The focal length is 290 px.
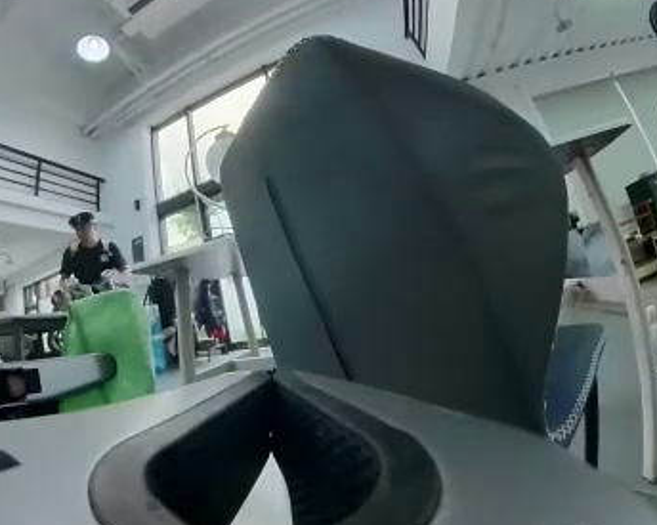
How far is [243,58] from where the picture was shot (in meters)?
3.973

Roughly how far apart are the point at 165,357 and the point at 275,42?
5.189m

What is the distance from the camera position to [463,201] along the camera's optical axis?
196 millimetres

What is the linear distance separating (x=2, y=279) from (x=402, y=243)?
9529mm

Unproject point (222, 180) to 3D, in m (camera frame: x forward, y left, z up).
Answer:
(0.414, 0.162, 0.127)

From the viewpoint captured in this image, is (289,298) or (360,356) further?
(289,298)

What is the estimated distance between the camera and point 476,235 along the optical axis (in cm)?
19.5

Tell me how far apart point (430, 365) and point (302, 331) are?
17.4 centimetres

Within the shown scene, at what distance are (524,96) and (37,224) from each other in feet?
23.248

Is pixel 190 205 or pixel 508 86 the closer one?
pixel 508 86

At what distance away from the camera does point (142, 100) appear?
411.5cm

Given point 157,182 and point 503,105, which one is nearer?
point 503,105

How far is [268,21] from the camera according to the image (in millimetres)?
3585

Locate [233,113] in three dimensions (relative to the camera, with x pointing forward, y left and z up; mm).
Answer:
(4425, 1583, 2597)

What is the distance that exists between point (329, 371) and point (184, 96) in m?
5.651

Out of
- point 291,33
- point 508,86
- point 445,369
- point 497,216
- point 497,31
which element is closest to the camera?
point 497,216

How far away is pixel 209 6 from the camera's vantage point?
3.477m

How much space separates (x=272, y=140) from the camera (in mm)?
292

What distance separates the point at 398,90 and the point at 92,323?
12.87 inches

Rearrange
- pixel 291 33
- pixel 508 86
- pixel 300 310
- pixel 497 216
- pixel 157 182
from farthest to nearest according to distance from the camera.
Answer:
1. pixel 157 182
2. pixel 291 33
3. pixel 508 86
4. pixel 300 310
5. pixel 497 216

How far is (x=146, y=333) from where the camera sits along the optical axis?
0.801 feet

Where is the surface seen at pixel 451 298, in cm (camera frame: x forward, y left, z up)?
(20.8, -8.9, -2.7)

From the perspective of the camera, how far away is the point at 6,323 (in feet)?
2.631
